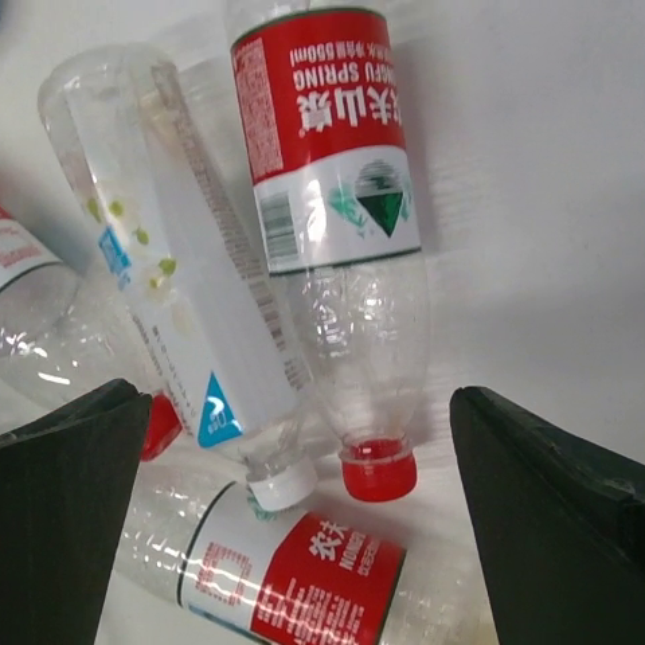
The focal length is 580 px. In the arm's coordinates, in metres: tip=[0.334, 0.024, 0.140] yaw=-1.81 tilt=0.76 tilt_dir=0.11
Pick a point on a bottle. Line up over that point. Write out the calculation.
Bottle: pixel (312, 61)
Where the gripper would land: (361, 336)
Gap right in the picture ≈ -0.019 m
Gap up in the picture ≈ 0.099 m
Picture right, in the arm's axes = (cos(yaw), sin(yaw)) = (cos(-1.81), sin(-1.81)) = (-0.237, -0.972)
Picture up, in the arm's axes = (-sin(yaw), cos(yaw)) = (0.972, -0.237)
Move = gap right · picture right + gap up · picture up = -0.019 · (-0.237, -0.972) + 0.099 · (0.972, -0.237) = (0.101, -0.005) m
Target = tip + move = (0.334, 0.024) + (0.101, -0.005) = (0.435, 0.019) m
Distance to move = √(0.101² + (-0.005)²) = 0.101 m
Lined up to begin with (within 0.02 m)? 0.101 ≥ 0.02, so no
